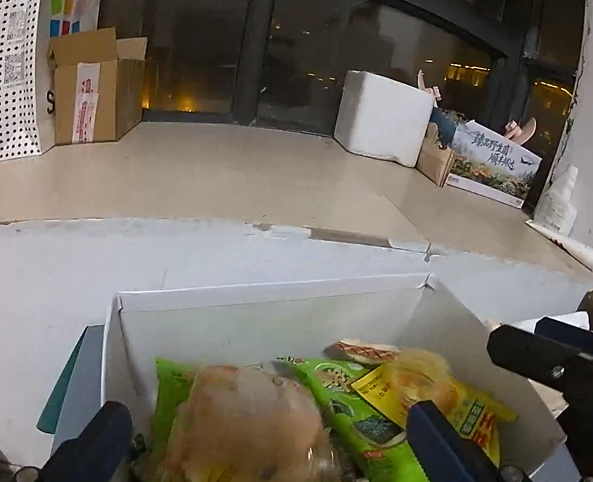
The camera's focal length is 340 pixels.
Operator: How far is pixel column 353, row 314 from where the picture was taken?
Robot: Roughly 29.2 centimeters
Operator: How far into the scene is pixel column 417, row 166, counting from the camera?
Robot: Roughly 71.3 centimeters
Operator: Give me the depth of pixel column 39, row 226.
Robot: Roughly 25.6 centimeters
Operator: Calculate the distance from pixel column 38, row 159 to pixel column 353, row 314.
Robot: Roughly 53.1 centimeters
